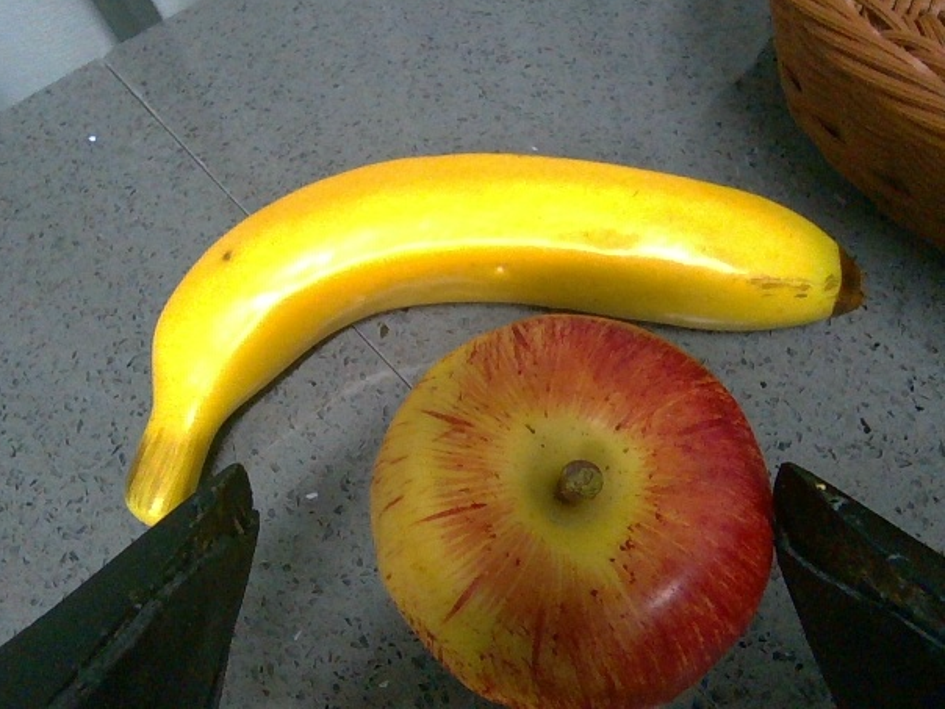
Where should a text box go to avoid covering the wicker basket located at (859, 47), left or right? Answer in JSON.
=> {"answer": "left"}
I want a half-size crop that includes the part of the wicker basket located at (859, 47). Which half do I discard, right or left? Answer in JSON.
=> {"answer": "left"}
